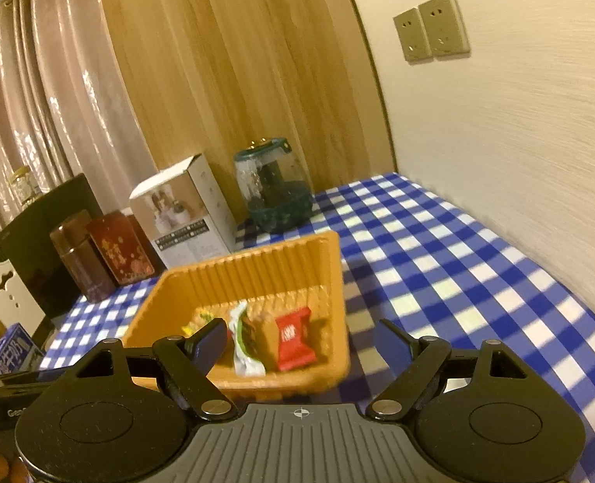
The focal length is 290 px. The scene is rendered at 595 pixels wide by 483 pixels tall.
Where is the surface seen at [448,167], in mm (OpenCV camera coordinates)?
(254, -127, 432)

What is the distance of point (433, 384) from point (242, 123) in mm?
584

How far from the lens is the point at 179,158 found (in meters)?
0.564

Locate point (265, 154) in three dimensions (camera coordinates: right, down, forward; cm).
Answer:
(-5.4, -14.8, 47.4)

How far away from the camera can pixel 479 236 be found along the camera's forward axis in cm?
35.4

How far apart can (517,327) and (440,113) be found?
0.340 m

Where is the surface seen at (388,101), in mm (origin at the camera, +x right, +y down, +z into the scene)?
(195, -305, 555)

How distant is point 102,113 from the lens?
3.806 feet

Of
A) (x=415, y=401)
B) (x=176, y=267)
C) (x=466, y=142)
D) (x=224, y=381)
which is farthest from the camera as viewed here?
(x=176, y=267)

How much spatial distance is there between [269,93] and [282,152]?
0.527 ft

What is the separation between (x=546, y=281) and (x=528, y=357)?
0.367 ft

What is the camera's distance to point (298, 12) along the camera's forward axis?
1.509 ft

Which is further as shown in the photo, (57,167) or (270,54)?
(57,167)

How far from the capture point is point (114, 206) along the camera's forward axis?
141.0 cm

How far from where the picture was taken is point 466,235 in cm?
36.8

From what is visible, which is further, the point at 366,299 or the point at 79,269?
the point at 79,269

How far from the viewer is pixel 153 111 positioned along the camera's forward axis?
0.509 metres

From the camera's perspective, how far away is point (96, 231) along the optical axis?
1.632ft

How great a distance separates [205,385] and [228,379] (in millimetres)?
167

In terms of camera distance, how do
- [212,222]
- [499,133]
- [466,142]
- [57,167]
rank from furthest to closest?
1. [57,167]
2. [212,222]
3. [466,142]
4. [499,133]

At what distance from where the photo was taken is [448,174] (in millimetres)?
441

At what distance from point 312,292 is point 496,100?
0.345 meters

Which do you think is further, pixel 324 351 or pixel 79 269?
pixel 79 269
